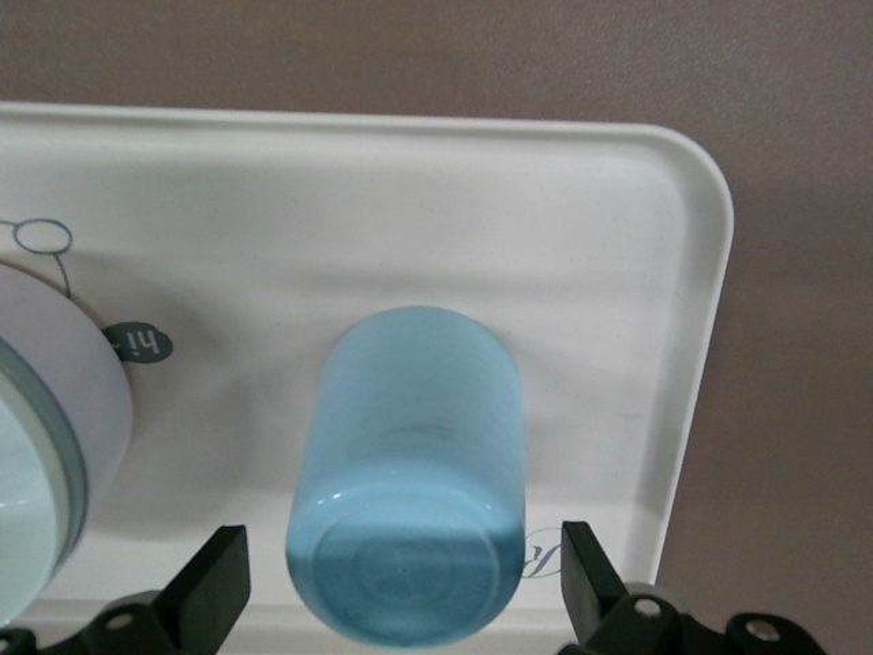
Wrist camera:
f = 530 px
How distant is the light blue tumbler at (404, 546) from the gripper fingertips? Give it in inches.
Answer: 2.0
